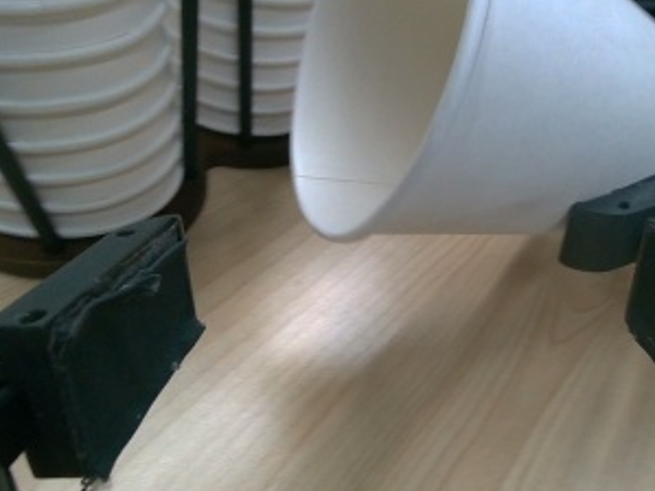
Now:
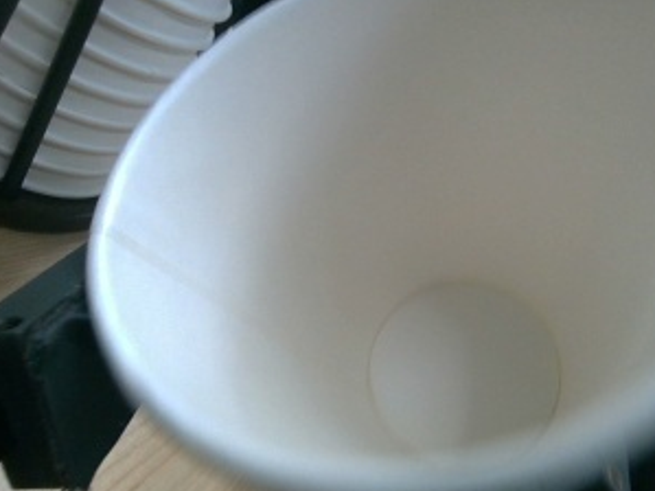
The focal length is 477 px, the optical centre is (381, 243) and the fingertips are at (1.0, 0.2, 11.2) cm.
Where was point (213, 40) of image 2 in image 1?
out of view
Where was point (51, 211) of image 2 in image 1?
[279, 148]
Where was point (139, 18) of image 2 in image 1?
out of view
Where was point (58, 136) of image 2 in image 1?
[262, 85]
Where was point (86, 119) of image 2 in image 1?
[275, 62]
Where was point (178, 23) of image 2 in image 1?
out of view
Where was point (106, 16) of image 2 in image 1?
out of view
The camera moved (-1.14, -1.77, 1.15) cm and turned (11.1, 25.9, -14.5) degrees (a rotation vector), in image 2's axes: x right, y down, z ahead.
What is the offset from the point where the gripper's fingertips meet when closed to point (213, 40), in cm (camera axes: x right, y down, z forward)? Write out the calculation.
In image 1: out of view, so can't triangulate
Estimated depth ~ 20.4 cm
Right of the camera = (x - centre x) * depth / focal length = (213 - 381) * 20.4 / 477 = -7.2 cm
Down from the camera = (y - centre y) * depth / focal length = (40 - 243) * 20.4 / 477 = -8.7 cm
From the fingertips = (right, down, depth) - fingertips = (-7.2, -8.7, 20.4) - (1.0, 0.2, 11.2) = (-8.2, -8.9, 9.2) cm
Between the fingers? no
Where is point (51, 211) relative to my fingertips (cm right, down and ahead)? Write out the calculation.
In image 1: (279, 148)
Lens distortion: small
Without the rotation = (279, 148) rotated by (-11.1, -25.9, 14.5) degrees = (42, 174)
Parallax in y = 174 - 211 = -37 px
Pixels from centre = 174 - 243 = -69 px
Depth = (focal length * move down - pixels from centre * move ahead) / parallax = (477 * (-1.77) - (-69) * 1.15) / (-37) = (-844.29 - (-79.35)) / (-37) = -764.94 / (-37) = 20.7 cm
Right of the camera ~ -14.5 cm
Down from the camera ~ -1.4 cm
From the fingertips = (right, down, depth) - fingertips = (-14.5, -1.4, 20.7) - (1.0, 0.2, 11.2) = (-15.5, -1.6, 9.5) cm
Between the fingers? no
